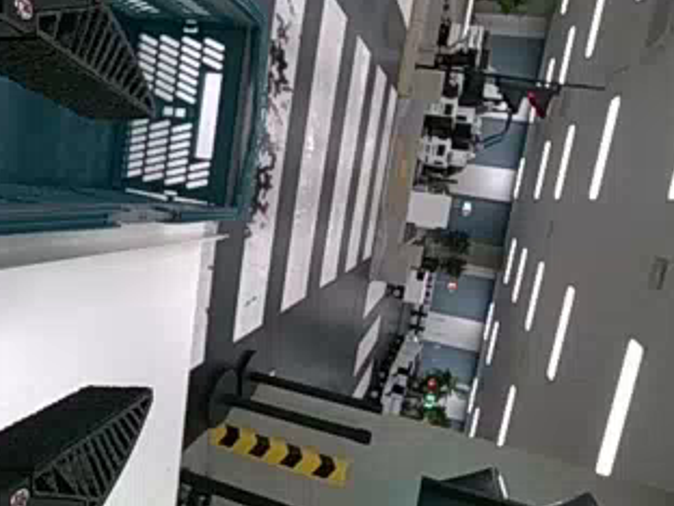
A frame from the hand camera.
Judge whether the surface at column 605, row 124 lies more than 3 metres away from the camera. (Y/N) Y
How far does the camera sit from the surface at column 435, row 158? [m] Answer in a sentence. It's about 9.10 metres away.
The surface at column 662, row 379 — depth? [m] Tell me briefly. Approximately 3.32 metres.
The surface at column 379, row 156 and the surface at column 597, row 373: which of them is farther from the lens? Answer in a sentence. The farther one is the surface at column 379, row 156.
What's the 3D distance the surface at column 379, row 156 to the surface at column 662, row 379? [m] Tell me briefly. 3.73 metres
